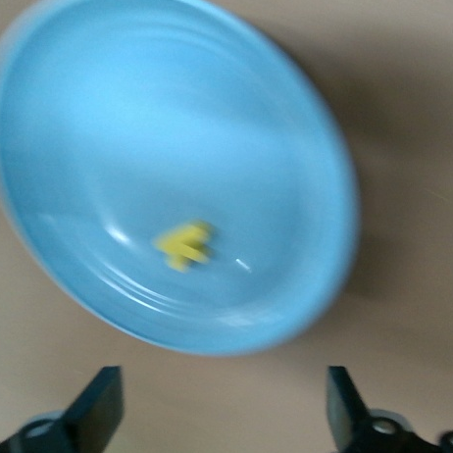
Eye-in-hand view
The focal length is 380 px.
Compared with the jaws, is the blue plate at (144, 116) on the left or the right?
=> Left
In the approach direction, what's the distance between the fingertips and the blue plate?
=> 1.5in
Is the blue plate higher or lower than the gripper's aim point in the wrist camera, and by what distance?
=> Up by 4.7in
